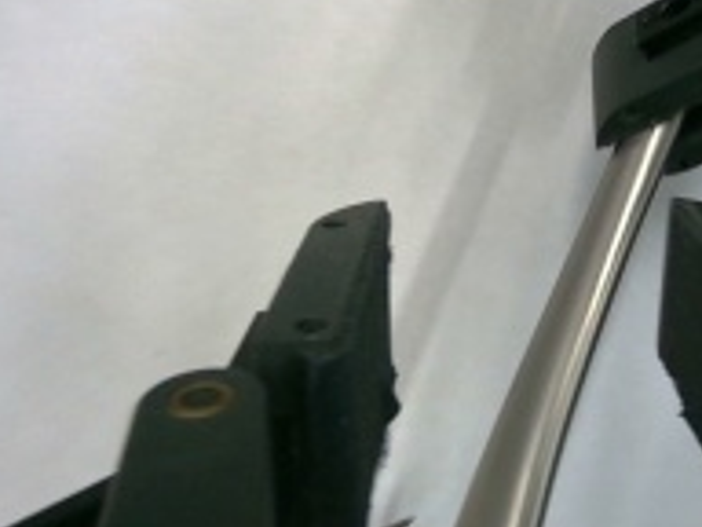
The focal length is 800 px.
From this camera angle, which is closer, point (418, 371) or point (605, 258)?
point (605, 258)

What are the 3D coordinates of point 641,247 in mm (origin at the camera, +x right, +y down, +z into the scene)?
(73, -4, 190)

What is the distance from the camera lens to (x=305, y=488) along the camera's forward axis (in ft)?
0.25

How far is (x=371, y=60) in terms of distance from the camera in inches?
7.57

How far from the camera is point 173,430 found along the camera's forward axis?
0.223 feet

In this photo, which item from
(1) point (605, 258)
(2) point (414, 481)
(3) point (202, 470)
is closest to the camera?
(3) point (202, 470)

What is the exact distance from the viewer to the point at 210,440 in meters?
0.07

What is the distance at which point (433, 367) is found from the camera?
18.7 cm

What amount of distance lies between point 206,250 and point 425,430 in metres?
0.07

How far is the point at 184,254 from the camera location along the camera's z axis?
0.617 feet

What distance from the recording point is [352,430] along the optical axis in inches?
3.04

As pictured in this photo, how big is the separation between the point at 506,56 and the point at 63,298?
0.12m

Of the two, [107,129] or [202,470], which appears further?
[107,129]

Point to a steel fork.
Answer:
(550, 375)

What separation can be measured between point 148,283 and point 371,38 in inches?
3.06

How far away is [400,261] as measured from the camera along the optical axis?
18.9 cm

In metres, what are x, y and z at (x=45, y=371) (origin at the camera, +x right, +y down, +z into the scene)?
(-0.065, 0.023, 0.185)
